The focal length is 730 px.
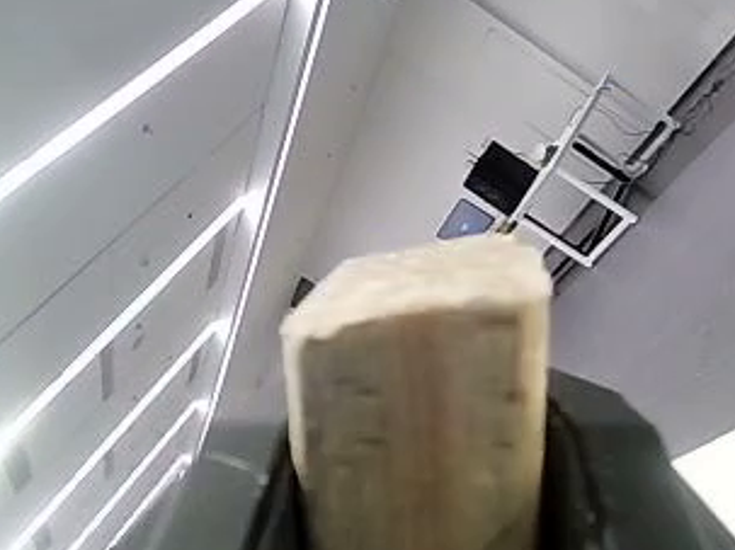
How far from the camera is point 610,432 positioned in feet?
0.236

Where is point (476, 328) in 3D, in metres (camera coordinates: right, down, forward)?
(0.010, 0.005, 0.066)

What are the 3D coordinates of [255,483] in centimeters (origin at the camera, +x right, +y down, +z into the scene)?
(-1.0, 2.0, 6.9)

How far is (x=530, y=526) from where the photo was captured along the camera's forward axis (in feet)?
0.232

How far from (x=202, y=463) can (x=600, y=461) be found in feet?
0.127

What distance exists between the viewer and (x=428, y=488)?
69 millimetres

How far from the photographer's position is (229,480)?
0.069 metres

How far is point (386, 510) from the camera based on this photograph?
0.229ft

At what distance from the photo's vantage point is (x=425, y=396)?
6.7cm

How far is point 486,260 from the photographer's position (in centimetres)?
7.6

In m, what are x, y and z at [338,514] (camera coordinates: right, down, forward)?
(-0.003, 0.024, 0.071)

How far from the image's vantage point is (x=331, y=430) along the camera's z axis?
0.069 metres

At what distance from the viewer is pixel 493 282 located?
0.070 m
